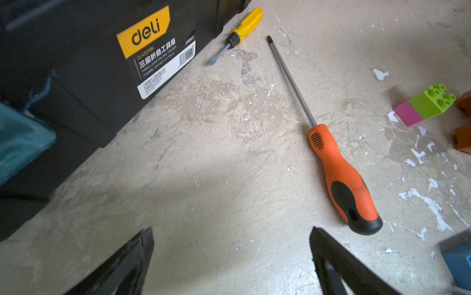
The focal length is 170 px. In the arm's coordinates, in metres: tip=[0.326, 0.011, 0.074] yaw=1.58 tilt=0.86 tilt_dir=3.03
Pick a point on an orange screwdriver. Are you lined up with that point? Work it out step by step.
Orange screwdriver: pixel (347, 188)
Where the gripper would land if lowered straight down: (224, 229)
Gap right in the image ≈ 0.115 m
Gap up in the image ≈ 0.033 m
Image right, in the arm's axes = (cos(yaw), sin(yaw)) = (cos(1.58), sin(1.58)) = (-0.009, 1.000)
Image up, in the arm's axes = (-sin(yaw), cos(yaw)) = (-1.000, -0.009)
Move = gap right × image right + gap up × image up = 0.115 × (-0.009, 1.000) + 0.033 × (-1.000, -0.009) = (-0.034, 0.115) m
New position = tip + move = (0.326, 0.011) + (-0.034, 0.115) = (0.292, 0.126) m
Distance to move = √((-0.034)² + 0.115²) = 0.120 m
Lined up (within 0.02 m)? 0.120 ≥ 0.02, so no
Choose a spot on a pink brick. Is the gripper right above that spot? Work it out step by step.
Pink brick: pixel (404, 110)
Where the gripper would land if lowered straight down: (224, 229)
Gap right in the image ≈ 0.251 m
Gap up in the image ≈ 0.139 m
Image right, in the arm's axes = (cos(yaw), sin(yaw)) = (cos(1.58), sin(1.58)) = (-0.009, 1.000)
Image up, in the arm's axes = (-sin(yaw), cos(yaw)) = (-1.000, -0.009)
Move = gap right × image right + gap up × image up = 0.251 × (-0.009, 1.000) + 0.139 × (-1.000, -0.009) = (-0.141, 0.250) m
New position = tip + move = (0.326, 0.011) + (-0.141, 0.250) = (0.185, 0.261) m
Distance to move = √((-0.141)² + 0.250²) = 0.287 m
Lined up (within 0.02 m)? 0.287 ≥ 0.02, so no
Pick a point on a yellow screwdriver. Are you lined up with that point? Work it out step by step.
Yellow screwdriver: pixel (239, 33)
Where the gripper would land if lowered straight down: (224, 229)
Gap right in the image ≈ 0.015 m
Gap up in the image ≈ 0.222 m
Image right, in the arm's axes = (cos(yaw), sin(yaw)) = (cos(1.58), sin(1.58)) = (-0.009, 1.000)
Image up, in the arm's axes = (-sin(yaw), cos(yaw)) = (-1.000, -0.009)
Move = gap right × image right + gap up × image up = 0.015 × (-0.009, 1.000) + 0.222 × (-1.000, -0.009) = (-0.222, 0.013) m
New position = tip + move = (0.326, 0.011) + (-0.222, 0.013) = (0.104, 0.024) m
Distance to move = √((-0.222)² + 0.013²) = 0.222 m
Lined up (within 0.02 m)? 0.222 ≥ 0.02, so no
